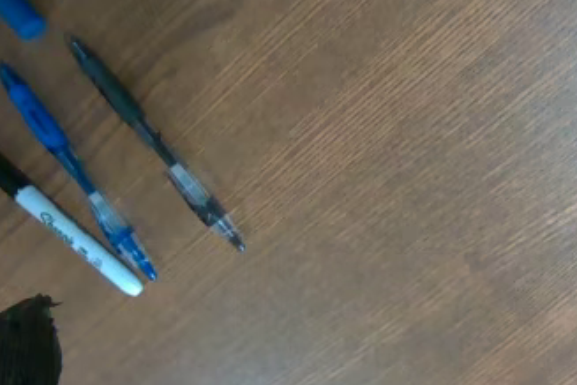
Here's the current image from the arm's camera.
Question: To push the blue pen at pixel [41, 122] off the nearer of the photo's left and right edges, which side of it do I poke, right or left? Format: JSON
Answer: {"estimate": "right"}

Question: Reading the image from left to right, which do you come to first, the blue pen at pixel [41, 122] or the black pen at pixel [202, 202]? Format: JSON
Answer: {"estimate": "the blue pen"}

